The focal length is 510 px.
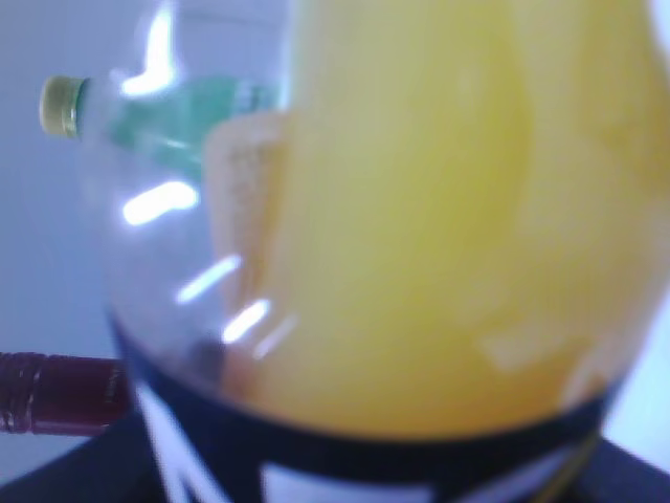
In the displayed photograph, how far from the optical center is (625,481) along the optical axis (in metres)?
0.065

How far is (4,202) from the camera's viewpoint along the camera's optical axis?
30.2 cm

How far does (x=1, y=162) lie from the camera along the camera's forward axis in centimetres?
30.0

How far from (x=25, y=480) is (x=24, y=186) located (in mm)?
280

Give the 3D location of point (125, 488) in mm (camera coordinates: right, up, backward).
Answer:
(-26, -31, -63)

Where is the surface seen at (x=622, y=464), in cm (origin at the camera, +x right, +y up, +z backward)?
(3.8, -3.1, -7.0)

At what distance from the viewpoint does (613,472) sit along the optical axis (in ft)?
0.222

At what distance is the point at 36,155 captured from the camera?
29.7 cm

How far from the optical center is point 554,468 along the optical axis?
0.069m

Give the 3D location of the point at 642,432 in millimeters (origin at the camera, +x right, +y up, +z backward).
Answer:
(100, -64, -170)

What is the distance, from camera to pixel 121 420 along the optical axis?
0.269 ft

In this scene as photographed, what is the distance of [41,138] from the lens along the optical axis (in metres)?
0.295

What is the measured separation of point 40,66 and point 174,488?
0.294 m

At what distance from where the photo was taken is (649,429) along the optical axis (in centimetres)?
16.7
